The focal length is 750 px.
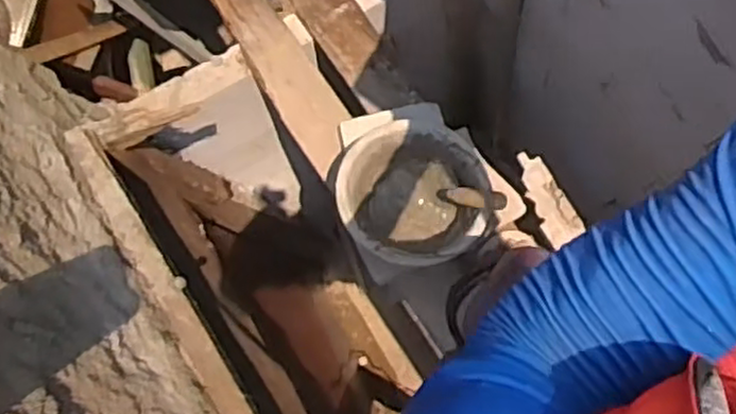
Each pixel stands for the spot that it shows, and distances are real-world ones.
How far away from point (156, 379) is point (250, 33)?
76.8 centimetres

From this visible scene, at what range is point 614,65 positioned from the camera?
114.6cm

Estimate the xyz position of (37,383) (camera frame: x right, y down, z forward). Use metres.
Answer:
(-0.385, 0.208, 0.920)

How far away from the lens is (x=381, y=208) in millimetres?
1426

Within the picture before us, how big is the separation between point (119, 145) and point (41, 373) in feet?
1.715

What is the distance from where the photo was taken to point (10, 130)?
46.03 inches

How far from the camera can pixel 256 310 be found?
2321 mm

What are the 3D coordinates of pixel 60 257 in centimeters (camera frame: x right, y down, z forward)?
(-43.0, 7.0, 109.8)

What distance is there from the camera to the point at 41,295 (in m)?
0.990

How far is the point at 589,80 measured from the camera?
127.6cm

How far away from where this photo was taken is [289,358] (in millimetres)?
2426

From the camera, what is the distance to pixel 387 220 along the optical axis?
1.433 m

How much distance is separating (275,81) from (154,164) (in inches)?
11.59

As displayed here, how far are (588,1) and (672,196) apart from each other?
83.4 cm

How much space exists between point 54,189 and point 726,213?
3.562 ft

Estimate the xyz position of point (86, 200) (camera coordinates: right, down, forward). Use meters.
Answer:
(-0.447, -0.012, 1.245)

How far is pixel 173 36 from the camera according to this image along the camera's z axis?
2.273 metres

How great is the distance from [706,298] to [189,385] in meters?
1.000
